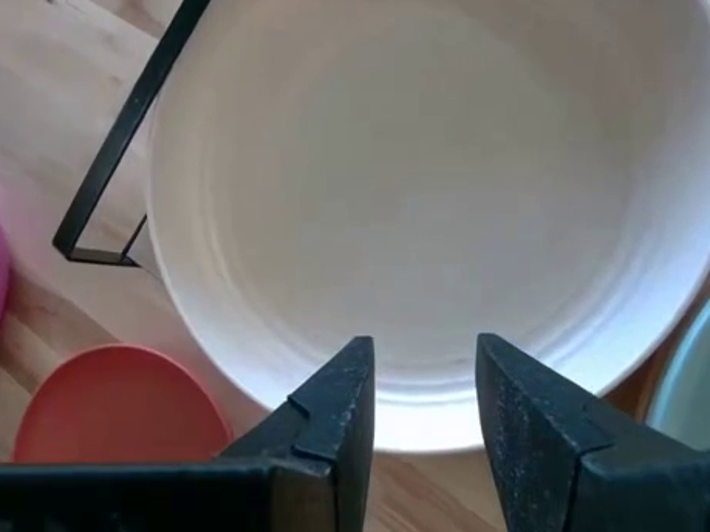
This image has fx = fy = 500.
Operator: Estimate how far from the lens the spot at pixel 228,70 is. No need to be exact.
Robot: roughly 8 inches
Operator: Estimate the distance that separates the spot at pixel 678,480 and the spot at pixel 503,348. No need to be exact.
Robot: roughly 2 inches
Operator: Now find how far the spot at pixel 237,28 is from the spot at pixel 5,150. No need to be exact.
Robot: roughly 15 inches
Operator: Where along the depth axis is the spot at pixel 503,348, counting from the camera? No need to be exact.
Robot: roughly 4 inches
Operator: Out of the spot at pixel 5,150 and the spot at pixel 237,28, which one is the farther away?
Robot: the spot at pixel 5,150
Operator: Order the spot at pixel 678,480 and the spot at pixel 248,226 by distance to the camera: which is closest?
Robot: the spot at pixel 678,480
Operator: Distance of the spot at pixel 172,42 from the lens? No need to be exact.
Robot: roughly 8 inches
